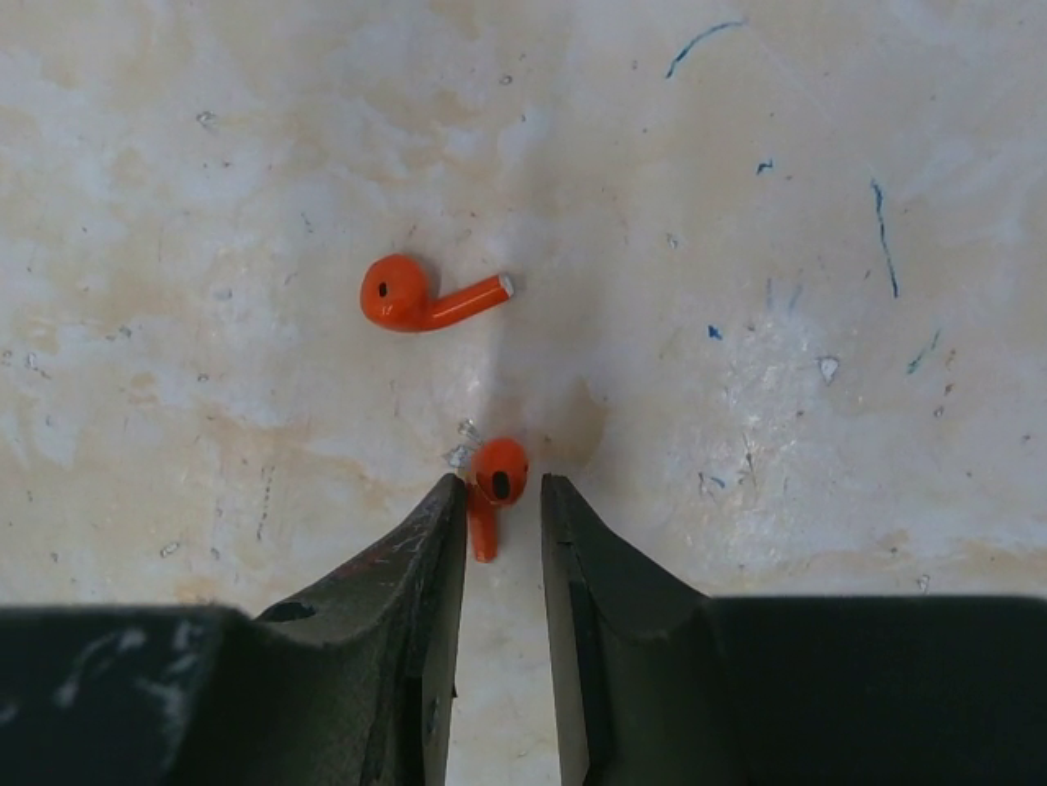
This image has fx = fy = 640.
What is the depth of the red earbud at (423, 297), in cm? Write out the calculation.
Actual size ~ 2.7 cm
Edges: (361, 285), (485, 310)
Apparent size = sqrt((485 - 361)**2 + (310 - 285)**2) = 126 px
Depth = focal length * actual size / apparent size = 640 * 2.7 / 126 = 13.7 cm
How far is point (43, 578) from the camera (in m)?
0.176
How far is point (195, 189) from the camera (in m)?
0.147
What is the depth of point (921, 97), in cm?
12.5
